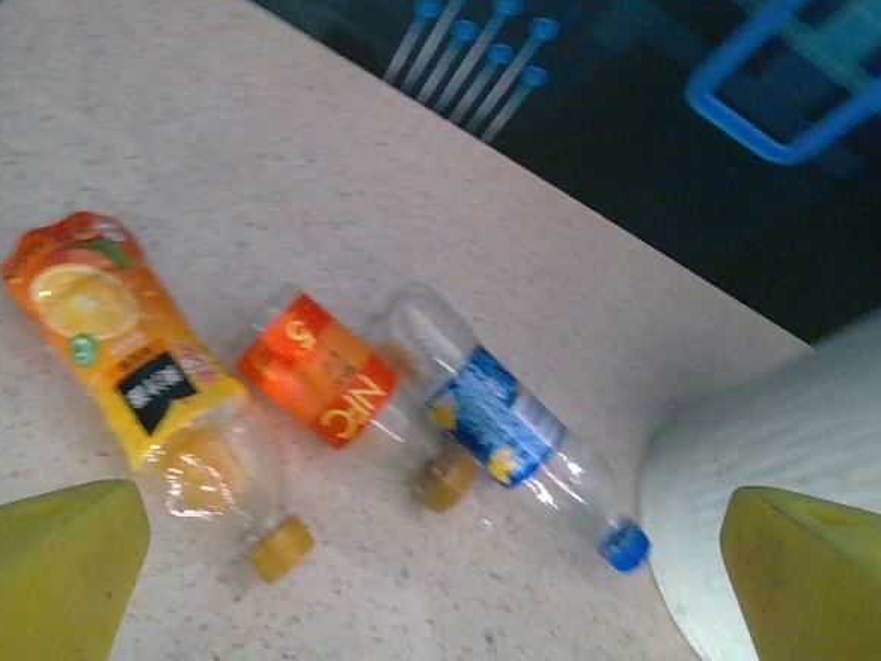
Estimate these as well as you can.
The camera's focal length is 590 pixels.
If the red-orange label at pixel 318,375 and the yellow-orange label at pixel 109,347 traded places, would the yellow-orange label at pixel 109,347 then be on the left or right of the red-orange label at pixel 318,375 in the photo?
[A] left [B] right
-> [B]
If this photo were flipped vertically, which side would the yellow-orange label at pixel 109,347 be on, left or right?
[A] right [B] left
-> [B]
